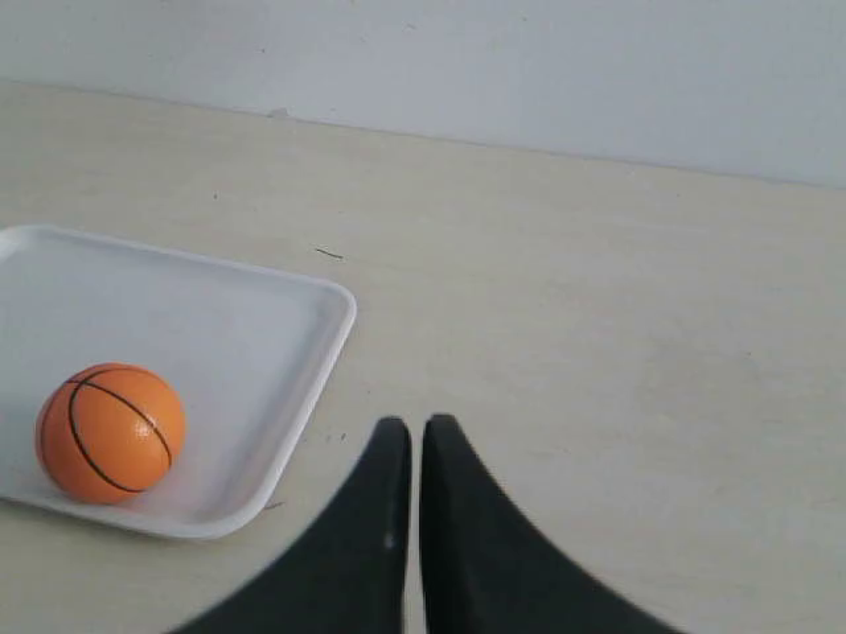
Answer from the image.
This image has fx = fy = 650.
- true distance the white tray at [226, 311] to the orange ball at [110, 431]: 0.151 m.
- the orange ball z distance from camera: 0.272 m.
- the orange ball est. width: 0.058 m.
